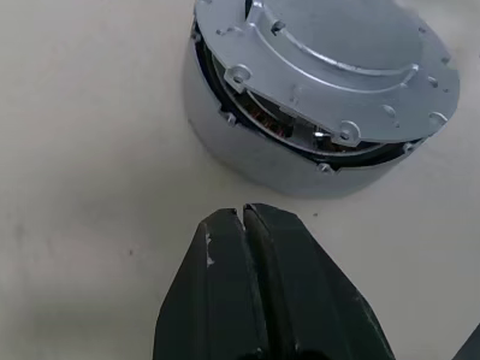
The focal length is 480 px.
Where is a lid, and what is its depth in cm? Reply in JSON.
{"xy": [331, 40], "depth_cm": 13.7}
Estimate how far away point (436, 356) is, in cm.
16.1
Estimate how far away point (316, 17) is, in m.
0.14
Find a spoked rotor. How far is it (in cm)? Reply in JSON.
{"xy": [266, 118], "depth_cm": 14.1}
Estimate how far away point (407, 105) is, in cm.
14.0
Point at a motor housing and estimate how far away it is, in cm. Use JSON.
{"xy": [283, 148], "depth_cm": 14.3}
